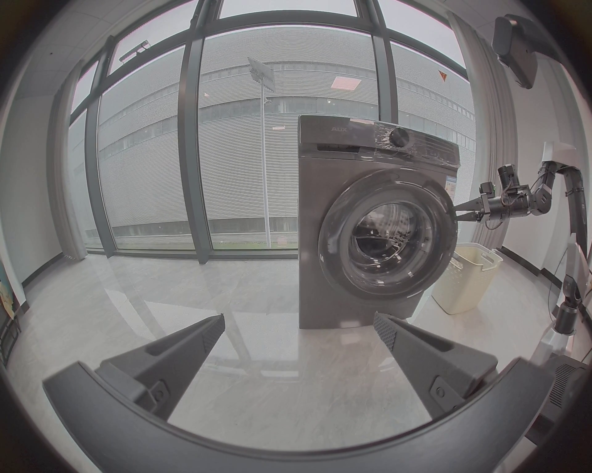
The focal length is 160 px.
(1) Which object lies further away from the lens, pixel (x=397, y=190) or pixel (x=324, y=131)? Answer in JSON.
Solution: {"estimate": "pixel (x=397, y=190)"}
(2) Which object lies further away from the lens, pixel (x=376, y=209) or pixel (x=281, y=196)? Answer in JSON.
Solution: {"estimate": "pixel (x=281, y=196)"}
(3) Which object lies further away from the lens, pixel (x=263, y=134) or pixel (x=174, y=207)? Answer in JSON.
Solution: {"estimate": "pixel (x=174, y=207)"}
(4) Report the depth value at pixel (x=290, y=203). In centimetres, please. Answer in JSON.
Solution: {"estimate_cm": 122.9}
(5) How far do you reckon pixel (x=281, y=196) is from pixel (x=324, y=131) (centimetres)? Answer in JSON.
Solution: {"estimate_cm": 85.4}
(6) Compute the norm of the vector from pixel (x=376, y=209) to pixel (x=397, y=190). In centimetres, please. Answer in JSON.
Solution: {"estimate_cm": 9.3}
